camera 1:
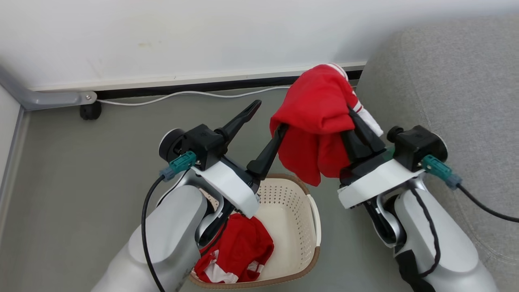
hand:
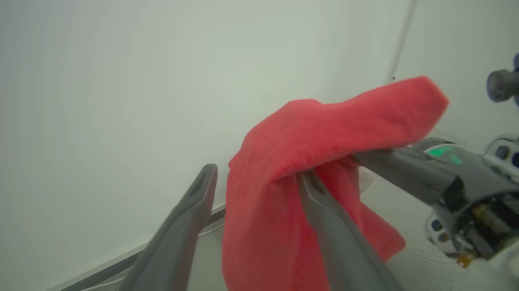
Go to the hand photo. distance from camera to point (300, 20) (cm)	70.0
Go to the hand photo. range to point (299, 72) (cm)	81.9
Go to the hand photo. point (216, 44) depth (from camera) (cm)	54.2
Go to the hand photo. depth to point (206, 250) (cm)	69.7
